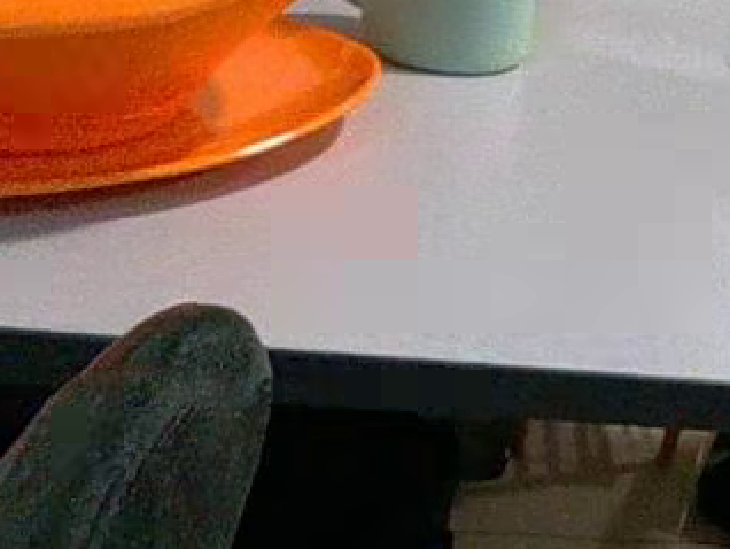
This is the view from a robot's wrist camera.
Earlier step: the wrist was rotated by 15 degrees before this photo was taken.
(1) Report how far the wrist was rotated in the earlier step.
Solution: The wrist was rotated by 15 degrees.
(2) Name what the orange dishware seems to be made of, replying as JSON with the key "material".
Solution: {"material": "glazed ceramic or plastic"}
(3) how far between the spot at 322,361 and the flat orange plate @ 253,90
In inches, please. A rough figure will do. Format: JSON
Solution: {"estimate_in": 6}
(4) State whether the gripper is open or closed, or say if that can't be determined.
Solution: Can't tell from this view
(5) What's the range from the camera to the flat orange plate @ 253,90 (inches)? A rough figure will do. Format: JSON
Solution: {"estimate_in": 14}
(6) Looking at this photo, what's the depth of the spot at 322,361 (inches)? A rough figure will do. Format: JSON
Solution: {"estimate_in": 9}
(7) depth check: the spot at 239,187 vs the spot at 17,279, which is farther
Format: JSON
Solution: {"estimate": "spot at 239,187"}
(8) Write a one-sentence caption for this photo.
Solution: Brightly coloured dishes sit on a pale tabletop with a dark edge.
